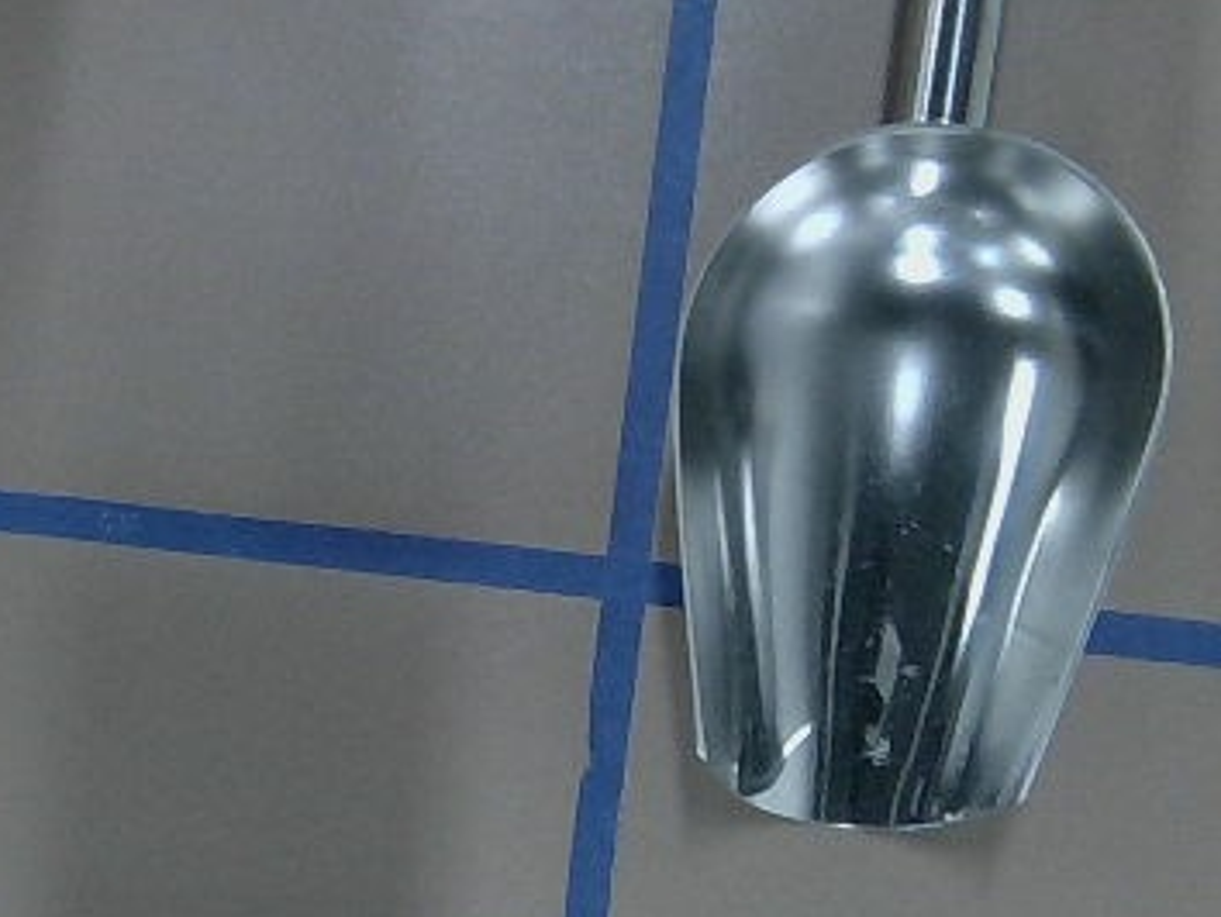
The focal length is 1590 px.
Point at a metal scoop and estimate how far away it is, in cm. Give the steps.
Pixel: (929, 329)
Endpoints: (722, 245), (1164, 392)
Size in pixels = √((1164 − 722)² + (392 − 245)²) = 466 px
True size ≈ 9.3 cm
Distance from the camera = focal length × true size ÷ size in pixels = 1590 × 9.3 ÷ 466 = 31.7 cm
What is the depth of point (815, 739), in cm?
34.3
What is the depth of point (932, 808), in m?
0.340
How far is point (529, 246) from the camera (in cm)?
37.3
